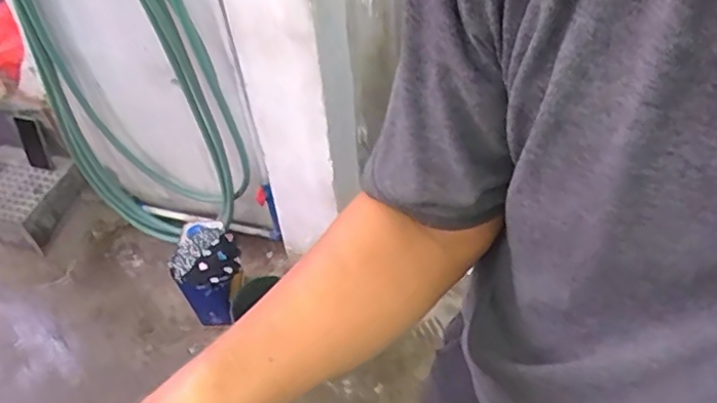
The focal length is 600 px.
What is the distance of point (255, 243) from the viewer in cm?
177.9

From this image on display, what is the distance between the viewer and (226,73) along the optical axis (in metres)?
1.334

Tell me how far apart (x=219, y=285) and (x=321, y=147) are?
0.415 meters

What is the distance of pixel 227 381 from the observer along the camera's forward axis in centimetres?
34.2

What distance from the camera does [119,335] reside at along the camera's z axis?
163.6cm

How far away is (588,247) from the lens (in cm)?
29.0

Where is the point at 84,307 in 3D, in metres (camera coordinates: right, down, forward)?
(-0.791, 0.306, 1.769)

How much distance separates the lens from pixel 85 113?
1721 millimetres

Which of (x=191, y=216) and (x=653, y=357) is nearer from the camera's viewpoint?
(x=653, y=357)

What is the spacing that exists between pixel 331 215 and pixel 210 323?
0.433 meters

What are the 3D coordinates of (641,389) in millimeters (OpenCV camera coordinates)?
(148, 98, 307)

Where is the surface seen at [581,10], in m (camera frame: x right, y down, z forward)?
(0.088, -0.076, 0.236)

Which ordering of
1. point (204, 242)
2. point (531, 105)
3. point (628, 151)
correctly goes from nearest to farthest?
point (628, 151)
point (531, 105)
point (204, 242)

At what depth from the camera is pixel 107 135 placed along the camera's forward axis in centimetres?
182.2

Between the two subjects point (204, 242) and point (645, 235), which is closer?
point (645, 235)

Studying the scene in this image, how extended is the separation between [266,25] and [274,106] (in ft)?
0.741

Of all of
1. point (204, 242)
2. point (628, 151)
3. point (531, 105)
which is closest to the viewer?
point (628, 151)

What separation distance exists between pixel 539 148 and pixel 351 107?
0.926 m

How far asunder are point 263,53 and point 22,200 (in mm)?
1089

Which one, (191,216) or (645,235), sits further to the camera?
(191,216)

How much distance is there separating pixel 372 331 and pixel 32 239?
1607 millimetres

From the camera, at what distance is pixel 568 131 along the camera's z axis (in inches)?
10.59

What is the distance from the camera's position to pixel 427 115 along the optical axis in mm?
352
